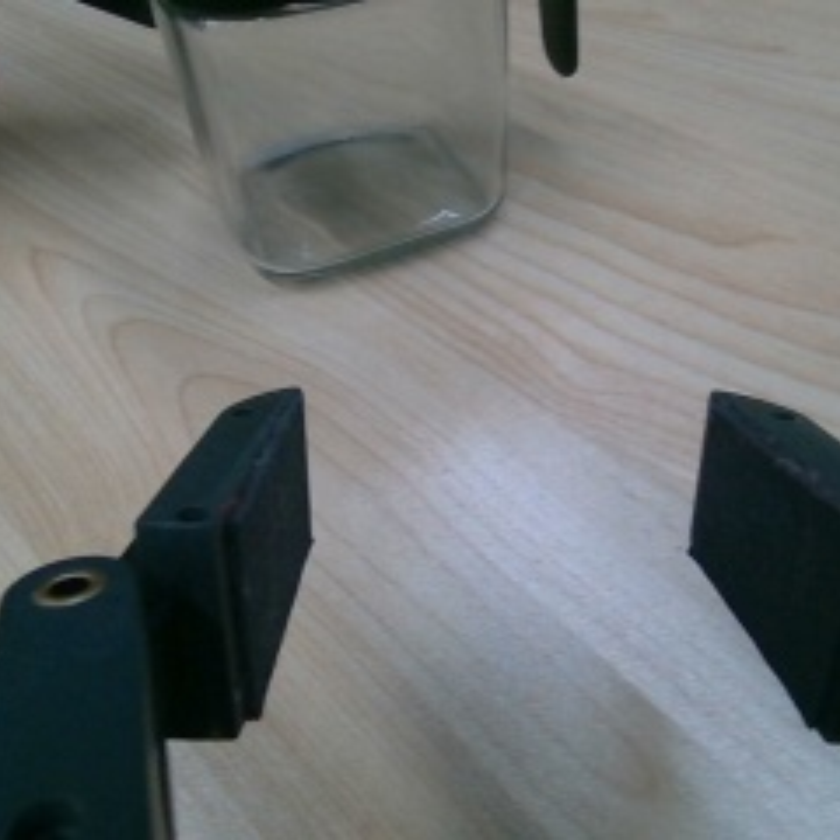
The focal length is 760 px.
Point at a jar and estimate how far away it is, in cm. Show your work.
Pixel: (337, 141)
Edges: (197, 138), (505, 138)
Span in the image = 505 - 197 = 308 px
Actual span ≈ 7.1 cm
Distance = focal length × actual span / span in the image = 760 × 7.1 / 308 = 17.5 cm
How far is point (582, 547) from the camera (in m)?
0.14
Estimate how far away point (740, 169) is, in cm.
21.3
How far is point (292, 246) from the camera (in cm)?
18.3
